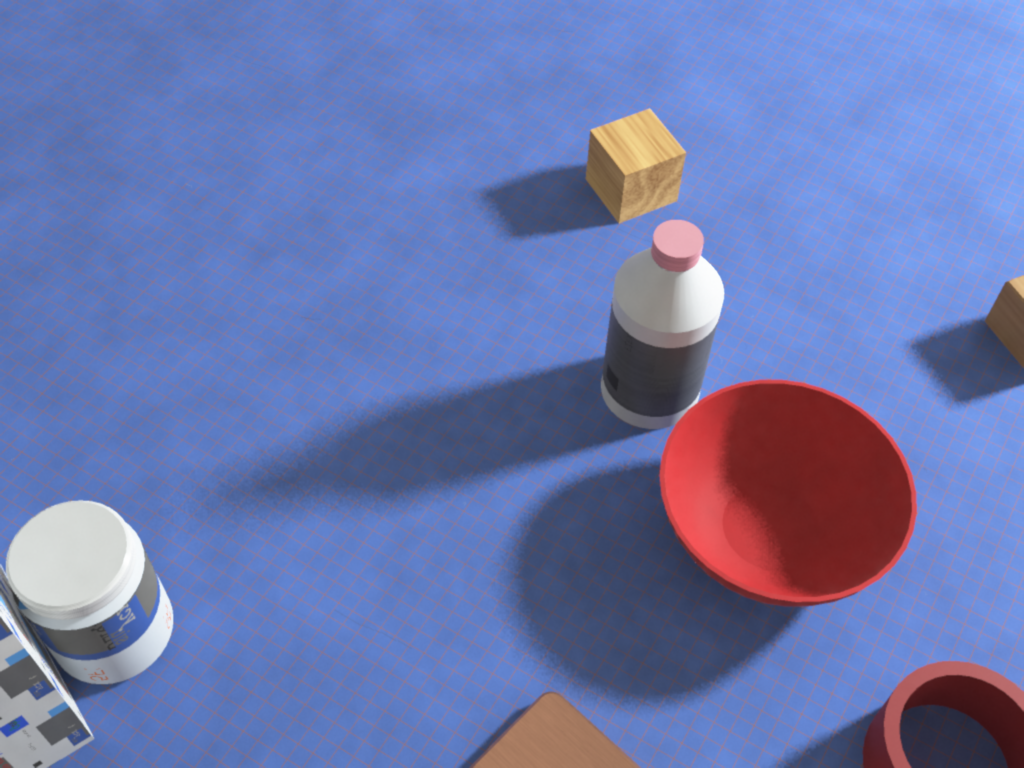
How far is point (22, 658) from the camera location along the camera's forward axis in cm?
62.5

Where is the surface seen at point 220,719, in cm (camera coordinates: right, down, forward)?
(-17.1, 19.7, 73.8)

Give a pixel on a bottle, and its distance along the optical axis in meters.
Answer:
(661, 328), 0.768 meters

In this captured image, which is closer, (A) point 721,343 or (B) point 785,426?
(B) point 785,426

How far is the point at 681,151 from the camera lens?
0.936 m

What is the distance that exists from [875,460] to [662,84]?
407mm

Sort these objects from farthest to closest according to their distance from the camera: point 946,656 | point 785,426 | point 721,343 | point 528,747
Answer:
point 721,343
point 785,426
point 946,656
point 528,747

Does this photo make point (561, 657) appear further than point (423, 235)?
No

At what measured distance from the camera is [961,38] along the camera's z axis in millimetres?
1094

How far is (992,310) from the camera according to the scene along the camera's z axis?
902 mm

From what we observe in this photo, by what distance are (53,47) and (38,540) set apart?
1.798 ft

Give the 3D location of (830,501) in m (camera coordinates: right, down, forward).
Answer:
(0.208, 0.077, 0.820)

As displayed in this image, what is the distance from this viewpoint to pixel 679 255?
741 millimetres

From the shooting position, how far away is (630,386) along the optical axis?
82.7 centimetres

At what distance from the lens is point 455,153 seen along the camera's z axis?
100.4 cm

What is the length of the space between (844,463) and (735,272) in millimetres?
188

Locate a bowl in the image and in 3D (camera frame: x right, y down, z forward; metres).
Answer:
(787, 492), at (0.182, 0.072, 0.827)

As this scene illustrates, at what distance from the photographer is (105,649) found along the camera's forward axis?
27.82 inches

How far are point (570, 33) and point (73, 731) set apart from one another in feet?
2.282
